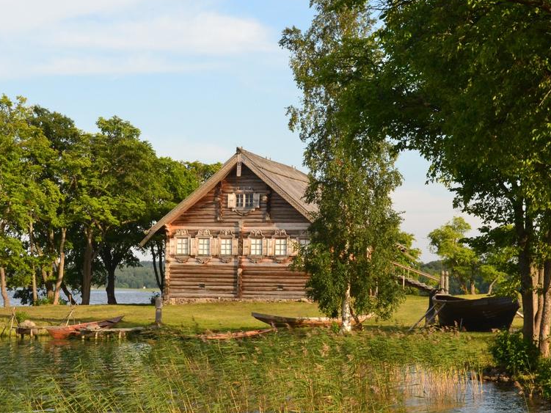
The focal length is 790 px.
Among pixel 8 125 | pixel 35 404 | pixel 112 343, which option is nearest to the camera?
pixel 35 404

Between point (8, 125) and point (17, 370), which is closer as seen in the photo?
point (17, 370)

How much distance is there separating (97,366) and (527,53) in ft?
53.8

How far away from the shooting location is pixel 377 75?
77.6 feet

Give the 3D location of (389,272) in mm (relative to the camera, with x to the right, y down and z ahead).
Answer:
(4498, 2611, 31120)

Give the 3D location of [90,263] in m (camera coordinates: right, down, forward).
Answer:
(-13.37, 4.15, 57.85)

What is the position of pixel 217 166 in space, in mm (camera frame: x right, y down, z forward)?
(-4959, -3397, 68221)

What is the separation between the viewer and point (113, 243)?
190 ft

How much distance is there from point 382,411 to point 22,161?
1614 inches

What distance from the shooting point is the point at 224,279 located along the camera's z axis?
48.1 meters

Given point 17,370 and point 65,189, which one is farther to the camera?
point 65,189

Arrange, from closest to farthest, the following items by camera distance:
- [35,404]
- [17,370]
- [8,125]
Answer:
[35,404]
[17,370]
[8,125]

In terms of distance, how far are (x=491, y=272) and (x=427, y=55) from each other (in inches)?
1931

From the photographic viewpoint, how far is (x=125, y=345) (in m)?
31.5

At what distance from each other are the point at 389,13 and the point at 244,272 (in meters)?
33.2

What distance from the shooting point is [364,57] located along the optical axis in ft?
81.7

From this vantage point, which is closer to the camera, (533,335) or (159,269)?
(533,335)

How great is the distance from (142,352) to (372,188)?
1217 cm

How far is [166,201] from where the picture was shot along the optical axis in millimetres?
59688

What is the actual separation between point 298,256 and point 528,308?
1140cm

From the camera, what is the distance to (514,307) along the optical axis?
32069mm

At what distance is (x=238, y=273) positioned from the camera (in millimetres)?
47683

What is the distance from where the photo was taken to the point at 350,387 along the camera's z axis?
16.7m
